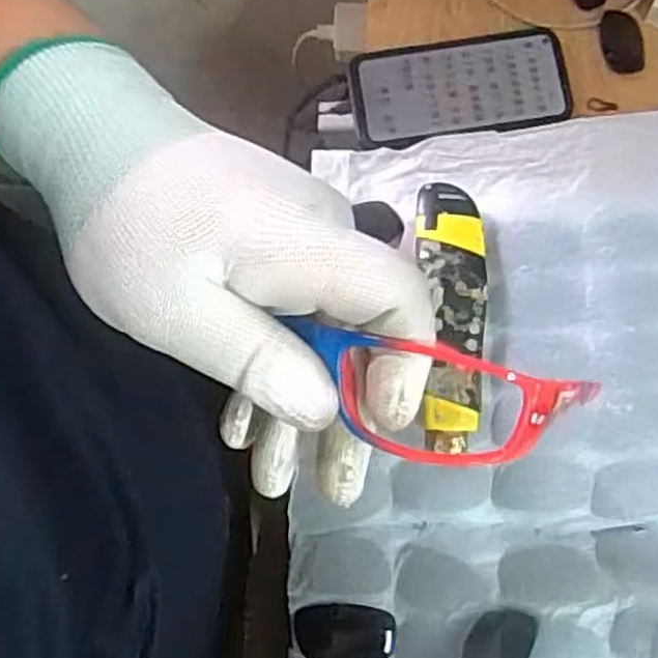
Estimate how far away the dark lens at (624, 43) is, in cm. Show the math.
Edge pixels: (621, 10), (621, 76)
True size ≈ 5.1 cm
Apparent size = 76 - 10 = 66 px
Focal length ≈ 790 px
Depth = focal length * true size / apparent size = 790 * 5.1 / 66 = 61.0 cm
